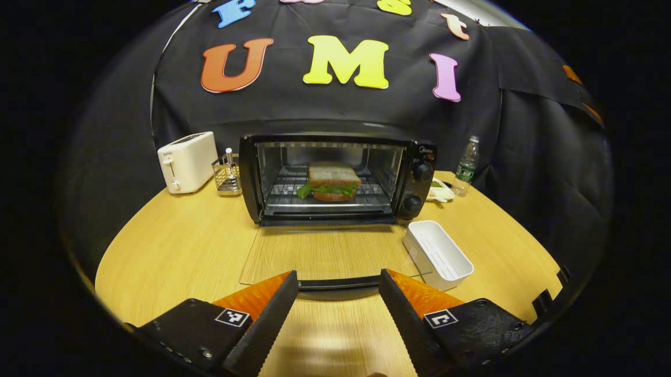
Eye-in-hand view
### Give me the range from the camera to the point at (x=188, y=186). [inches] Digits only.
15.2

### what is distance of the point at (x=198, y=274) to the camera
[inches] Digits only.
7.7

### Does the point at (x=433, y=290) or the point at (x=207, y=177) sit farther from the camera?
point at (x=207, y=177)

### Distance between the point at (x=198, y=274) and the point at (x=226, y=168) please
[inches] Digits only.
11.2

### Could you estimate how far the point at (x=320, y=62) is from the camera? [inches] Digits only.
21.2

